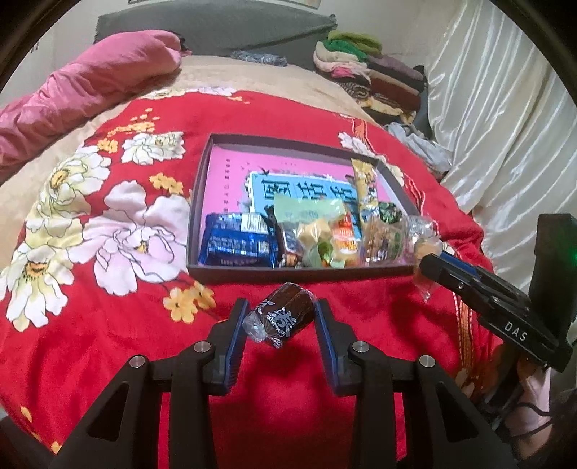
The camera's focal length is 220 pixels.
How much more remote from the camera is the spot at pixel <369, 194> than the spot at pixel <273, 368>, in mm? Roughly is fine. 97
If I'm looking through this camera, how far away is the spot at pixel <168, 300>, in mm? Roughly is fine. 153
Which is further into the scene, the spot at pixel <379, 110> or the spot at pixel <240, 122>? spot at pixel <379, 110>
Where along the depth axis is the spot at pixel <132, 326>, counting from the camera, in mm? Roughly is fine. 132
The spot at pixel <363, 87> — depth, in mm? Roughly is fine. 1238
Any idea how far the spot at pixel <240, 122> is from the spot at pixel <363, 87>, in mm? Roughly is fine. 1413
